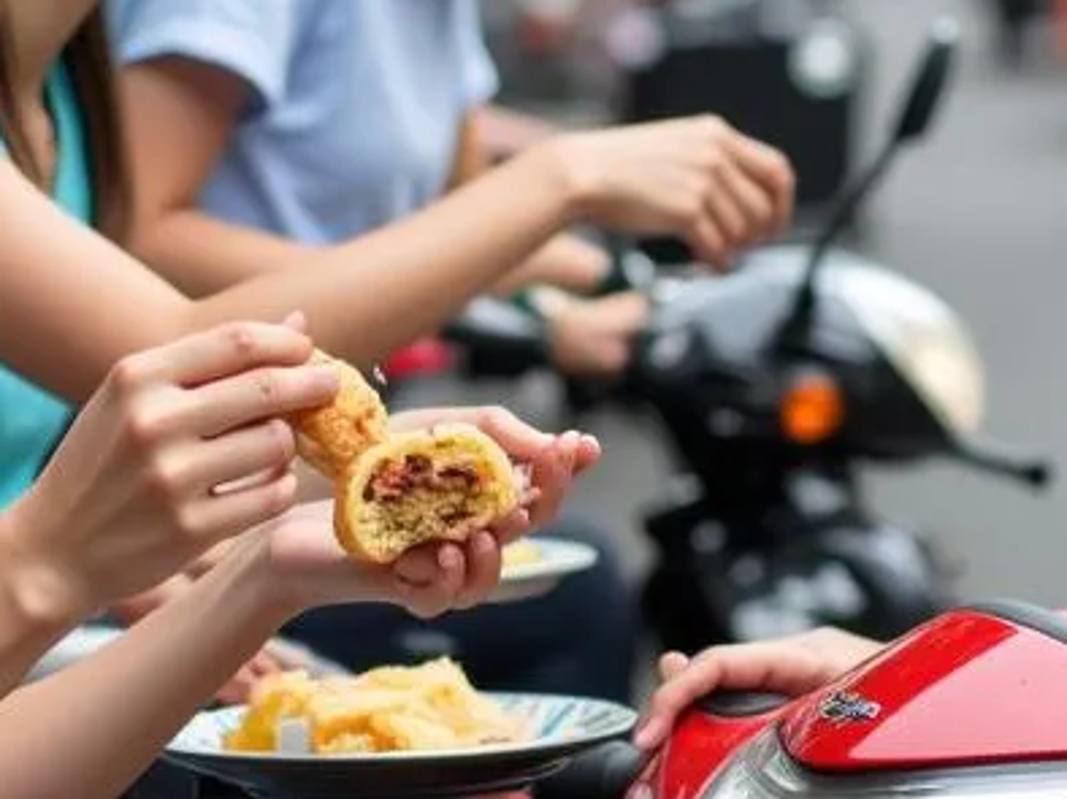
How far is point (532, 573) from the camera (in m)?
3.76
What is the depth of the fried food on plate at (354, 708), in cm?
308.8
